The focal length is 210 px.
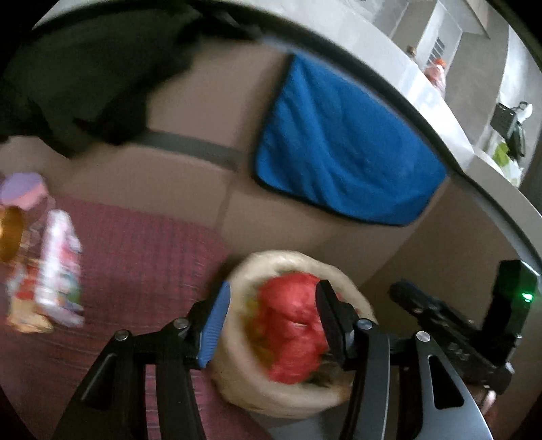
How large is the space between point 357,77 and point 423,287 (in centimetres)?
42.2

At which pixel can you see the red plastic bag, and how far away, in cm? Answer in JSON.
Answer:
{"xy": [295, 332], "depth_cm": 15.9}

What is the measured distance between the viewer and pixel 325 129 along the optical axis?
0.21 metres

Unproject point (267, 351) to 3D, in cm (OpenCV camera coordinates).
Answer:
(-0.5, 12.6, 18.7)

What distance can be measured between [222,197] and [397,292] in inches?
9.21

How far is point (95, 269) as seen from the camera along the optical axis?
6.59 inches

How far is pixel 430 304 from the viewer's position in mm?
136

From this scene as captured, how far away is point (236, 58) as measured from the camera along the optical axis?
0.510 feet

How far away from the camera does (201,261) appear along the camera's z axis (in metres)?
0.25

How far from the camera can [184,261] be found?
234mm

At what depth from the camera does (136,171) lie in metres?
0.22

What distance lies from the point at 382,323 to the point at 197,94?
0.58 m

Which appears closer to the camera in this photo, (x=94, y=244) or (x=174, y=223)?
(x=94, y=244)

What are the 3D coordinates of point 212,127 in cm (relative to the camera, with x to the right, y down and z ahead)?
(-6.5, -11.2, 20.4)

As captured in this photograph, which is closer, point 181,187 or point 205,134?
point 205,134

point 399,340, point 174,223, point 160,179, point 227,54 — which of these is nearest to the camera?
point 399,340

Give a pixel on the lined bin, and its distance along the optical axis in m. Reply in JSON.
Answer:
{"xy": [244, 278], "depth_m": 0.252}

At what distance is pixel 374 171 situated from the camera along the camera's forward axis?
0.26 metres

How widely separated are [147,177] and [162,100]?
10.0 cm
